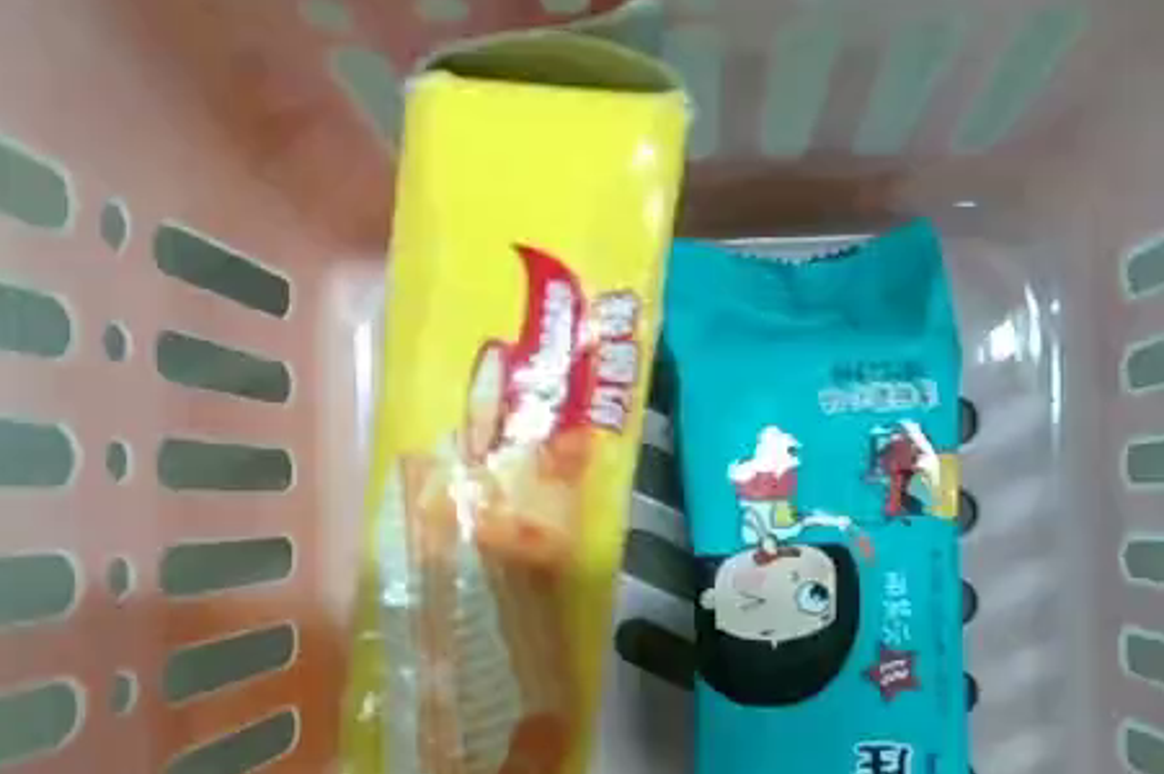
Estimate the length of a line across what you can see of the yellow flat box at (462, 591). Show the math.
True size ≈ 2.9 cm
Edges: (360, 579), (611, 609)
Size in pixels = √((611 − 360)² + (609 − 579)²) = 253 px
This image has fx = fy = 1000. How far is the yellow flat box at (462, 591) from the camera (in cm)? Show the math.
Distance from the camera = focal length × true size / size in pixels = 1000 × 2.9 / 253 = 11.5 cm
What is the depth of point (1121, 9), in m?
0.133
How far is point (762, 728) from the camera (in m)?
0.169
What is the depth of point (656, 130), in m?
0.114
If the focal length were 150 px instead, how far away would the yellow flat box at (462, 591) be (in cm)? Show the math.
Distance from the camera = focal length × true size / size in pixels = 150 × 2.9 / 253 = 1.7 cm
